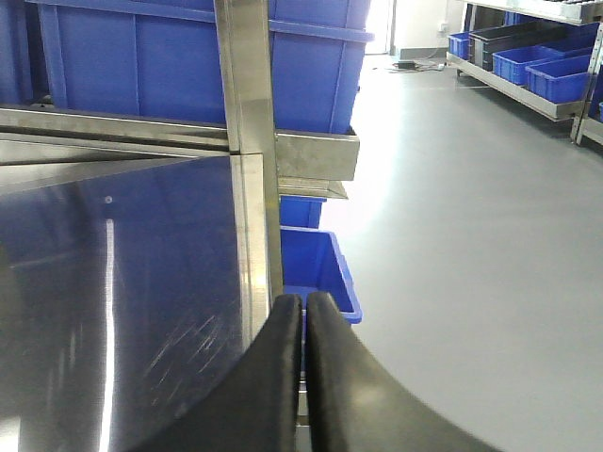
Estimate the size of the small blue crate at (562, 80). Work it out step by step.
Actual size ≈ 34.0 cm
Opposite edges: (528, 86), (588, 76)
Apparent size = √((588 - 528)² + (86 - 76)²) = 61 px
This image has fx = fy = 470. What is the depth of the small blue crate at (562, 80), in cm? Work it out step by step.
Distance = focal length × actual size / apparent size = 470 × 34.0 / 61 = 262.0 cm
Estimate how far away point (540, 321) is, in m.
1.474
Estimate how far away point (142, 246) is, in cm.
43.7
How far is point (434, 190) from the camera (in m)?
2.232
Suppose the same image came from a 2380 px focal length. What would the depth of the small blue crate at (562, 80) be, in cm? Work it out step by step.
Distance = focal length × actual size / apparent size = 2380 × 34.0 / 61 = 1326.6 cm
